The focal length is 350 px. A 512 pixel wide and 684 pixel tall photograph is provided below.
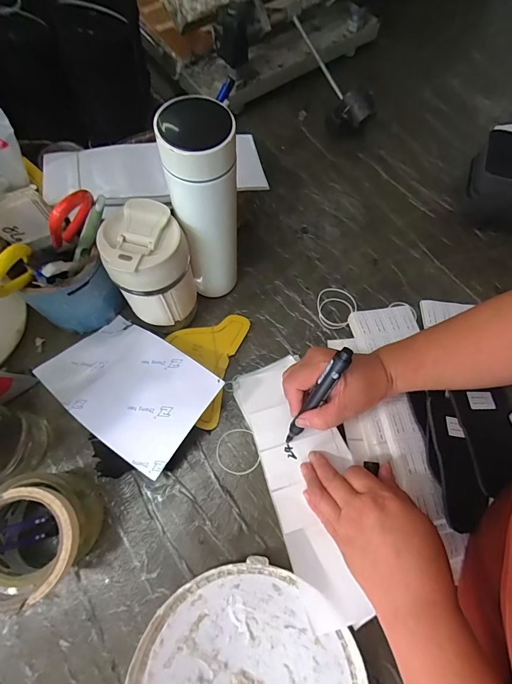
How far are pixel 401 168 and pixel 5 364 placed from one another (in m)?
0.636

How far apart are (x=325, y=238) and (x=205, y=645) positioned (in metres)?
0.501

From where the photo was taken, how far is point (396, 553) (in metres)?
0.279

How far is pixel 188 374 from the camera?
367mm

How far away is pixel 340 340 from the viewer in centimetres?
45.6

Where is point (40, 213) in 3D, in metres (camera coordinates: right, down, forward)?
(-0.216, -0.128, 0.352)

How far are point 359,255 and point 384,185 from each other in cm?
14.2

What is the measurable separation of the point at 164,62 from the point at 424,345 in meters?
0.600

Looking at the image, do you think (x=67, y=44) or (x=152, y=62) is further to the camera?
(x=152, y=62)

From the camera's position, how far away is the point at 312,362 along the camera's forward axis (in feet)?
1.126

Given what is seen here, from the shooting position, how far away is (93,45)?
418 millimetres

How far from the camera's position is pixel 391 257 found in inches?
19.89

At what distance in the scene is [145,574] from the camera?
35.5cm

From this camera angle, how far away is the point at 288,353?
17.67 inches

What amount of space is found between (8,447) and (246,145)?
1.441 ft

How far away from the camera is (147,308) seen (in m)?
0.413

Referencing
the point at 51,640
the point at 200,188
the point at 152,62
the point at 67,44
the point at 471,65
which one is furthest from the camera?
the point at 471,65

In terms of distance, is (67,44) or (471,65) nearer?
(67,44)

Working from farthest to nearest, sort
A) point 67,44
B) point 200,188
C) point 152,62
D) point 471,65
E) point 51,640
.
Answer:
point 471,65 → point 152,62 → point 67,44 → point 51,640 → point 200,188

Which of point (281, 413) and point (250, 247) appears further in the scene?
point (250, 247)

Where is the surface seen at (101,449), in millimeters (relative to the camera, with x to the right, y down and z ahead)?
(-158, 109, 357)

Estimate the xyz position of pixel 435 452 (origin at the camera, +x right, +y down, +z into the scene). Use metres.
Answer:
(0.187, 0.116, 0.367)

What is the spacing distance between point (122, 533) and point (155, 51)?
28.02 inches
